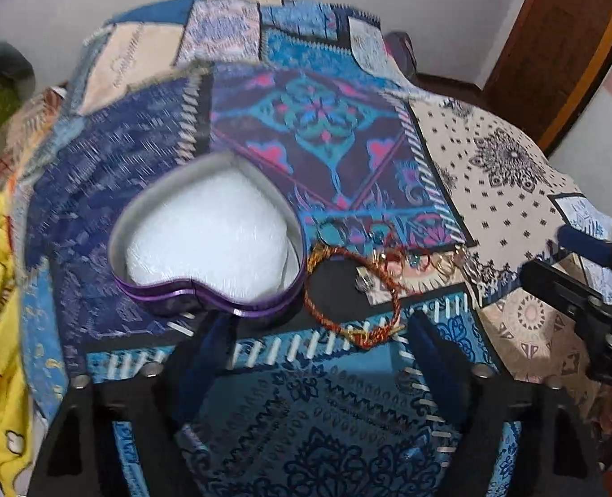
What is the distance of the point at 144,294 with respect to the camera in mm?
114

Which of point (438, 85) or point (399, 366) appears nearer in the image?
point (399, 366)

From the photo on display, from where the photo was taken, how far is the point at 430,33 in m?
1.221

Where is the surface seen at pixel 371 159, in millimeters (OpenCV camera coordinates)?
(54, -74, 216)

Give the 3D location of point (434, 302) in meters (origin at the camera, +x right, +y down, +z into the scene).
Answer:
(0.082, 0.035, 0.161)

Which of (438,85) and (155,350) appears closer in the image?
(155,350)

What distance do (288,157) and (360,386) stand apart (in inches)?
6.50

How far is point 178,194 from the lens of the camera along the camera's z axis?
142 millimetres

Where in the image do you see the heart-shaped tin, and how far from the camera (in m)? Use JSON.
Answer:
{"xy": [208, 298], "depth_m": 0.121}

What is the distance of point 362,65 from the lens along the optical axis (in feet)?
1.712

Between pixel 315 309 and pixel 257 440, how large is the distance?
7.7 cm

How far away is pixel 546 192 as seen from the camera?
187 millimetres

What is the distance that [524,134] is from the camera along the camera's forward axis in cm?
28.9

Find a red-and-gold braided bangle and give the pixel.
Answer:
[351, 294]

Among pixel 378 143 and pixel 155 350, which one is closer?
pixel 155 350

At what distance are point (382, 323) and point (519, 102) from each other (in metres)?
2.104

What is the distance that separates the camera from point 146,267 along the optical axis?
0.124 m

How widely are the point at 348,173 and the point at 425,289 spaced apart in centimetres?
10.5

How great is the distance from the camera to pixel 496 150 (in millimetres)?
239
